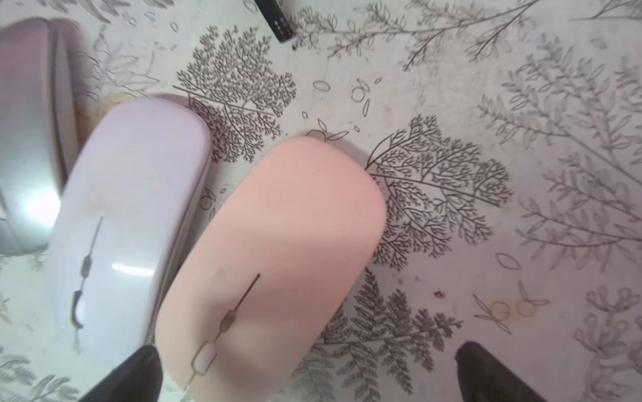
I need to know: is the spot at pixel (439, 383) over 7 cm from the camera? Write 1 for yes and 0 for no.
Answer:
1
Depth reading at the spot at pixel (311, 120)?
Answer:
Around 13.5 cm.
Distance of the spot at pixel (121, 299) relative to the spot at pixel (494, 36)?
Answer:
Around 18.4 cm.
